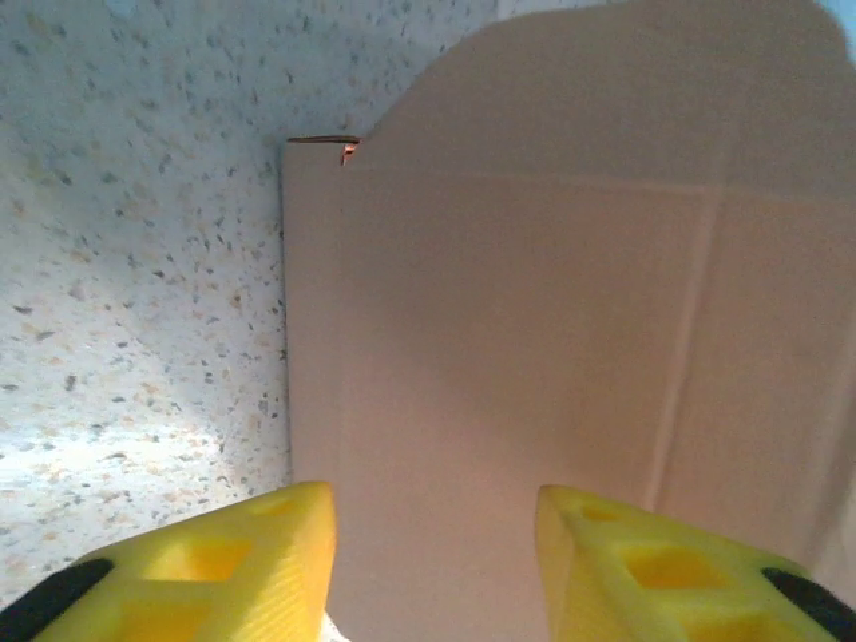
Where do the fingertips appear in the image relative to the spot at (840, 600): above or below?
The fingertips appear above the spot at (840, 600) in the image.
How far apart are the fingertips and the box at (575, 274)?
About 4.9 cm straight-line.
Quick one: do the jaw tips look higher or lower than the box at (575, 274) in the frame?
In the frame, the jaw tips appear lower than the box at (575, 274).
